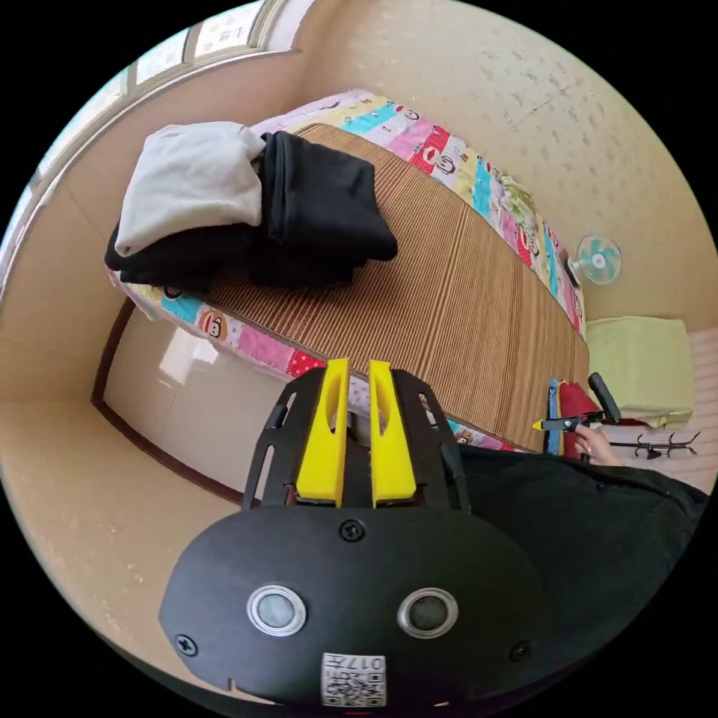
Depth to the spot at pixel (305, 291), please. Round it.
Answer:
The distance from the camera to the spot at pixel (305, 291) is 31 cm.
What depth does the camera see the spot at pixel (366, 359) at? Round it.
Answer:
From the lens, the spot at pixel (366, 359) is about 34 cm away.
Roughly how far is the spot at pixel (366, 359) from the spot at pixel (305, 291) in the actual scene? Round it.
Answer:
The estimated distance from the spot at pixel (305, 291) to the spot at pixel (366, 359) is 15 cm.
